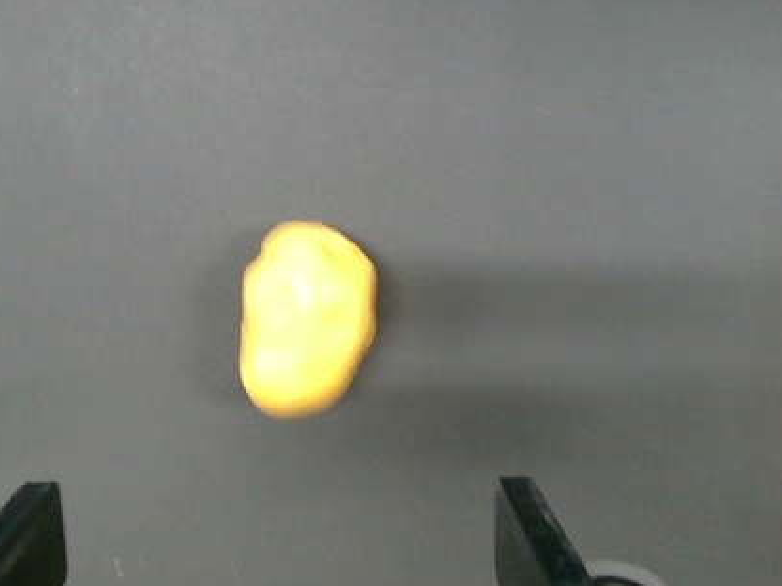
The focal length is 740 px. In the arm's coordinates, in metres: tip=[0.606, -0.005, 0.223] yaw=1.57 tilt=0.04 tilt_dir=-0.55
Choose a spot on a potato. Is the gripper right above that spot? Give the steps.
Potato: pixel (309, 319)
Where the gripper would land: (313, 338)
Offset right in the image ≈ -0.001 m
Offset up in the image ≈ 0.009 m
Image right, in the arm's axes = (cos(yaw), sin(yaw)) = (cos(1.57), sin(1.57)) = (0.001, 1.000)
Image up, in the arm's axes = (-sin(yaw), cos(yaw)) = (-1.000, 0.001)
Move = offset right × image right + offset up × image up = -0.001 × (0.001, 1.000) + 0.009 × (-1.000, 0.001) = (-0.009, -0.001) m
Target = tip + move = (0.606, -0.005) + (-0.009, -0.001) = (0.597, -0.006) m
Distance to move = √((-0.009)² + (-0.001)²) = 0.009 m
Lined up (within 0.02 m)? 0.009 < 0.02, so yes
